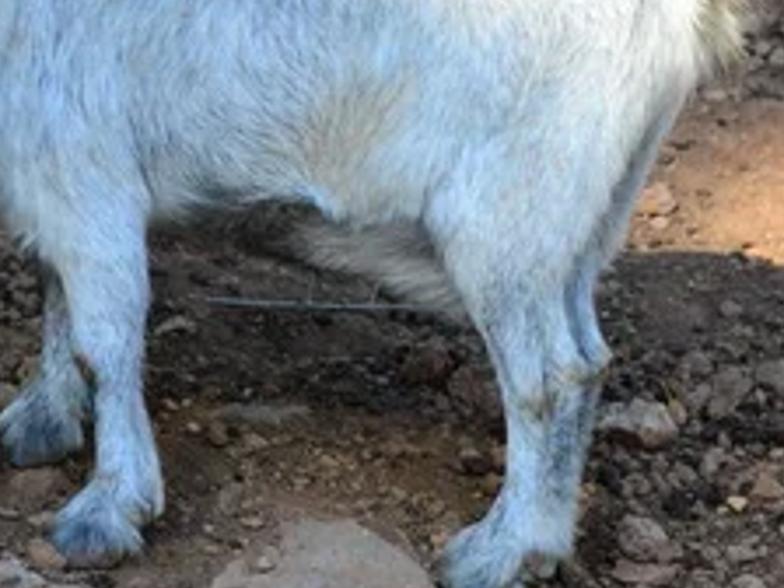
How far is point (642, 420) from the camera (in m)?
6.793
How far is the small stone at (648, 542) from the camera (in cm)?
639.5
